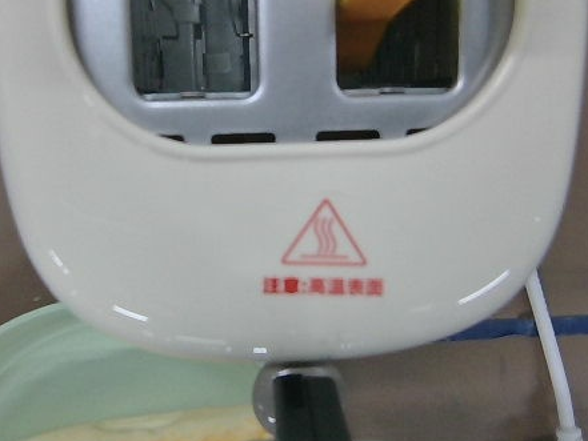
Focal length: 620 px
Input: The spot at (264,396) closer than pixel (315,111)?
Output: No
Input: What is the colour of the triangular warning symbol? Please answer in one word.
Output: Red
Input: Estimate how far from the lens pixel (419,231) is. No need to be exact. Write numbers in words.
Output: Thirteen centimetres
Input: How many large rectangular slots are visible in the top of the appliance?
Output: Two slots
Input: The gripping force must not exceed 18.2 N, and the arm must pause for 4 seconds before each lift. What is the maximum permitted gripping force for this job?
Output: 18.2 N
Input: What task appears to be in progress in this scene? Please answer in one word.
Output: Toasting
